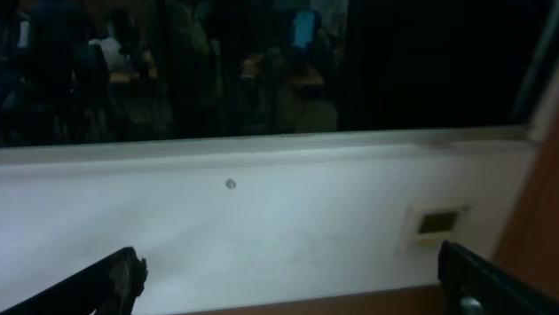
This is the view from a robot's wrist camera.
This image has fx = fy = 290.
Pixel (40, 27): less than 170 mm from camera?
no

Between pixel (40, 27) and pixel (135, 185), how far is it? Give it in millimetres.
Roughly 258 mm.

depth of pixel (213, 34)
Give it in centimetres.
Pixel (213, 34) sits about 43 cm away.

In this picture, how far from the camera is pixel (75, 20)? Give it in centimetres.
40 cm, roughly.

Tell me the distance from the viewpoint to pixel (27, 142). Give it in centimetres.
It's roughly 46 cm from the lens.

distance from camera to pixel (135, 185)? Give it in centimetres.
47 cm, roughly.

